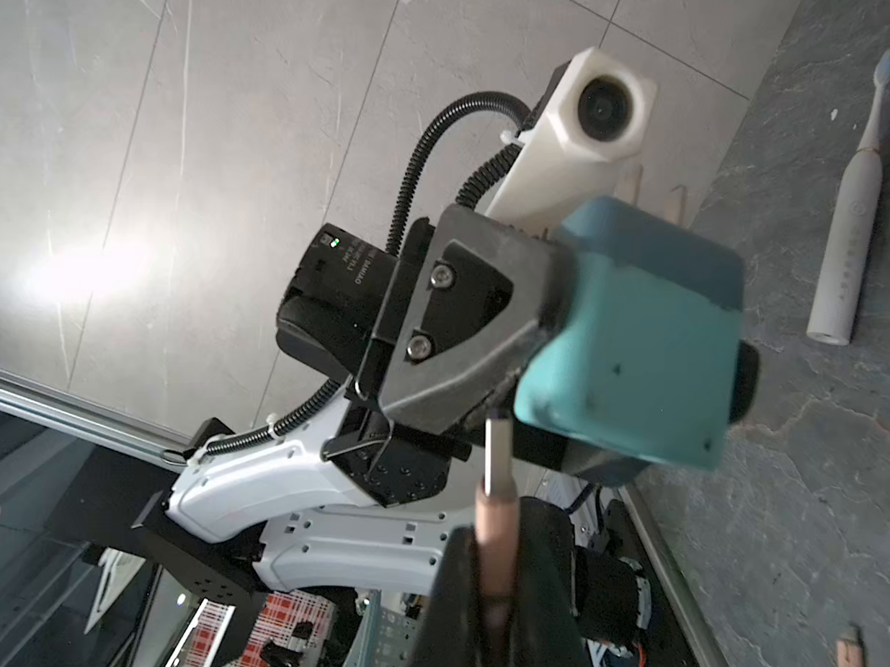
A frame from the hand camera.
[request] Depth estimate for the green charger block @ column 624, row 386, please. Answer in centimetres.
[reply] 9.0 centimetres
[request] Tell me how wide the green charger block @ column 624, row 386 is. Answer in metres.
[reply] 0.035 metres
